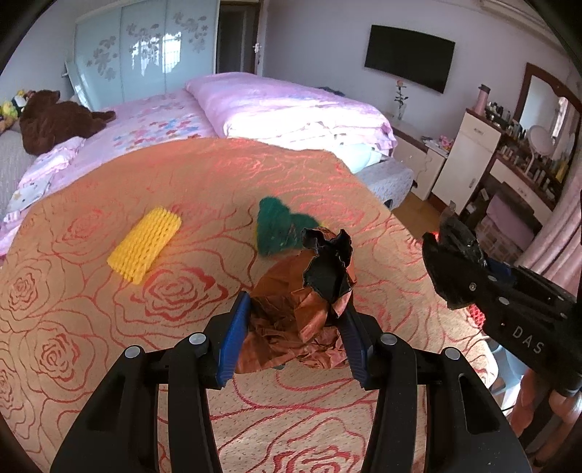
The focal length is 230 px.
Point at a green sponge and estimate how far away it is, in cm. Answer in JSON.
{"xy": [280, 227], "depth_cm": 18.9}
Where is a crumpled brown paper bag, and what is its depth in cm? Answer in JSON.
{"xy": [291, 317], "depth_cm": 9.6}
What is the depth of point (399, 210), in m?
1.31
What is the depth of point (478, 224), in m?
1.17
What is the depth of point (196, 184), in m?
0.27
